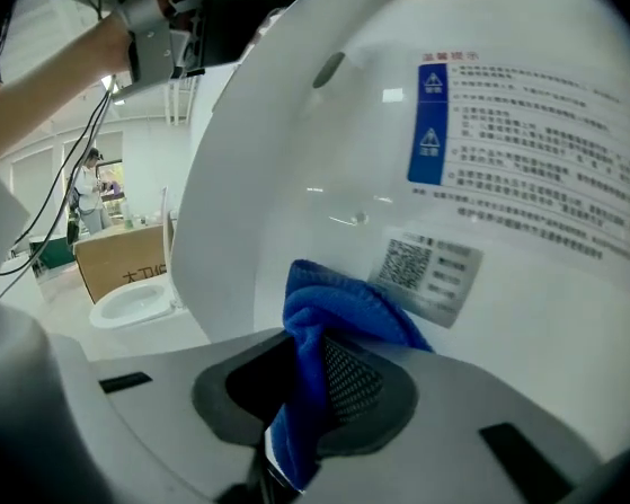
From the lens, the small code sticker near (428, 272) is about 7.4 cm away.
Measured from the camera, the closer of the spot at (262, 290) and the spot at (373, 298) is the spot at (373, 298).
Of the spot at (234, 314) and the blue cloth near (329, 308), the one farther from the camera is the spot at (234, 314).
From where the picture was taken, the spot at (163, 327) is about 44.7 cm away.
From the viewpoint of this photo, the spot at (209, 291) is 13.8 cm away.
As the crow flies, the small code sticker near (428, 272) to the spot at (262, 290) is 13.9 cm.
The range from the camera to the spot at (384, 298) is 9.1 cm.
The spot at (250, 266) is at a depth of 15.2 cm.
